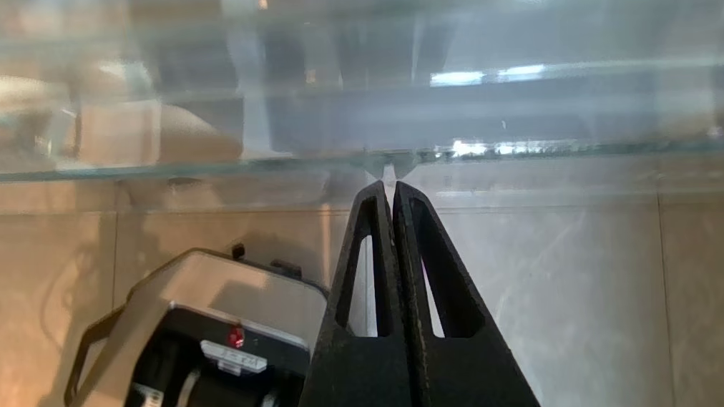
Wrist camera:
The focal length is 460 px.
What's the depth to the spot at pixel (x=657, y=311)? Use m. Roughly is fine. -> That's 0.91m.
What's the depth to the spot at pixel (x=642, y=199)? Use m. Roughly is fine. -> That's 0.94m.
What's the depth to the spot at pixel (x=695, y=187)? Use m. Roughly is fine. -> That's 0.91m.
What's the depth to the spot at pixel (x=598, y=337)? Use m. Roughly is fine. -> That's 0.92m.
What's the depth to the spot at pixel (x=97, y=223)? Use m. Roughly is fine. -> That's 1.13m.
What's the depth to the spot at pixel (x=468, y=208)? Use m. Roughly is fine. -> That's 0.99m.
